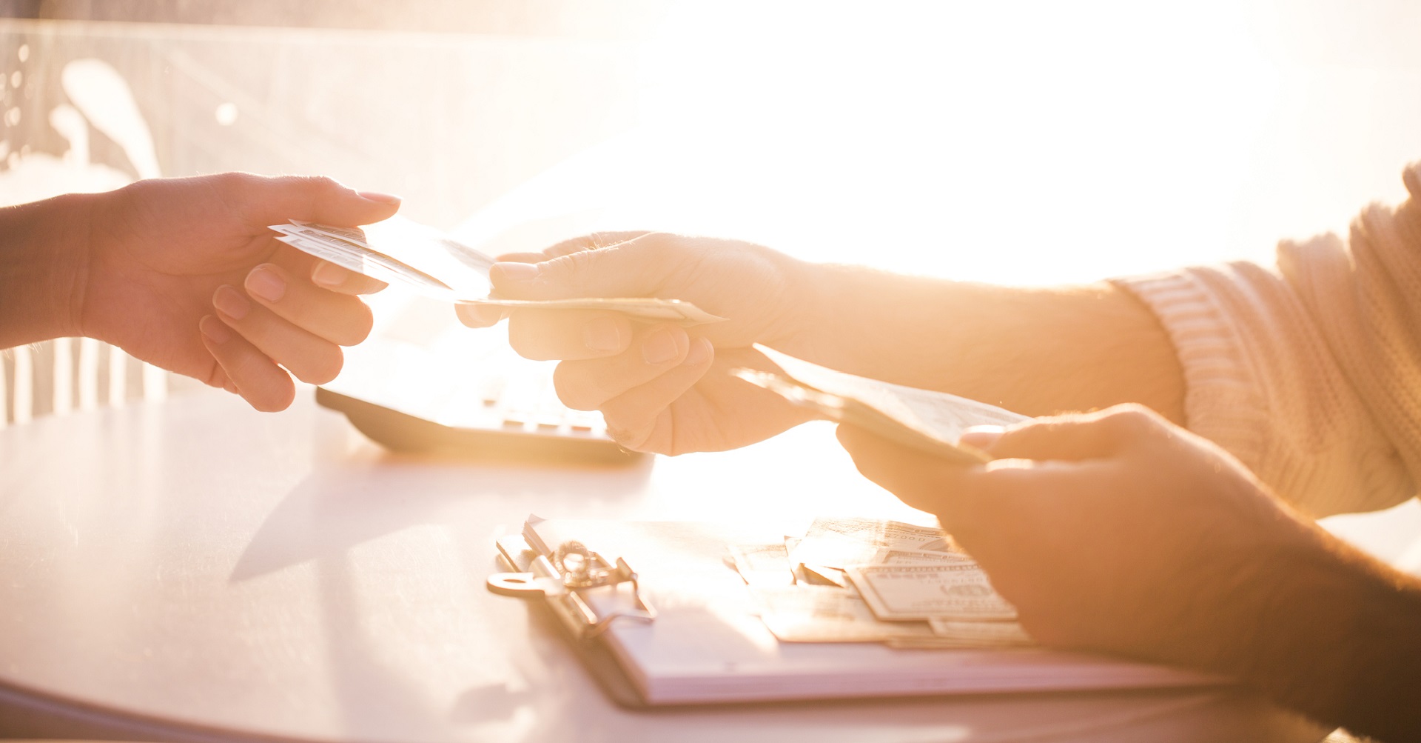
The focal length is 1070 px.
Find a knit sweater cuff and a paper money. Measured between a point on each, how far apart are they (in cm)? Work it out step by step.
Knit sweater cuff: at (1208, 363), depth ≈ 48.5 cm
Paper money: at (454, 268), depth ≈ 43.7 cm
Difference in the image plane ≈ 33.1 cm
Depth difference = 48.5 - 43.7 = 4.8 cm
Straight-line distance = √(difference in the image plane² + depth difference²) = √(33.1² + 4.8²) = 33.4 cm
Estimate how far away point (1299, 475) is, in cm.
48.5
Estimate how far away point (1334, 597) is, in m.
0.311
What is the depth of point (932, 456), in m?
0.316
